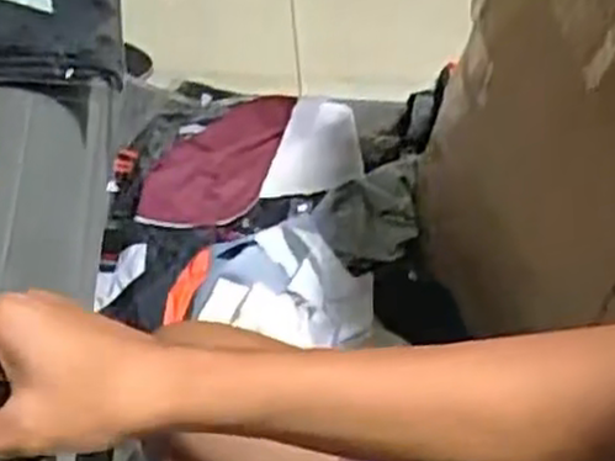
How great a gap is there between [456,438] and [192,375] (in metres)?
0.11

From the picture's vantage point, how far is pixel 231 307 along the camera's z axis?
94.0 centimetres

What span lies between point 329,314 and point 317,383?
564 mm

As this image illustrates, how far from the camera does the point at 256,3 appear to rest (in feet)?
4.84

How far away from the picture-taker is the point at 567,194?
81.6cm

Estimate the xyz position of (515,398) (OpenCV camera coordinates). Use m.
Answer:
(0.083, 0.071, 0.390)

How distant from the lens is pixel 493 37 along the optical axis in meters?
0.89

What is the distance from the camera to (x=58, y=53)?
1.866 ft

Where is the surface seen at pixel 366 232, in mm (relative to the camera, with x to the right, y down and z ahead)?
(59, 5, 1033)

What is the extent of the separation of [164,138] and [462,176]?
36.0 centimetres

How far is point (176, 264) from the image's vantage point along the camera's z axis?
3.215 ft

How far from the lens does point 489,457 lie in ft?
1.26

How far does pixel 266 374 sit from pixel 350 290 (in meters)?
0.59

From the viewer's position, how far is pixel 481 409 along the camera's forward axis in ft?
1.27

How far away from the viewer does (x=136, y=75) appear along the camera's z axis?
1227 millimetres

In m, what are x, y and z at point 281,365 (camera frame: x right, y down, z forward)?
(-0.012, 0.057, 0.378)

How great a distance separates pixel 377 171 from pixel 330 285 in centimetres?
18.4

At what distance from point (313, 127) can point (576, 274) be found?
0.41 m
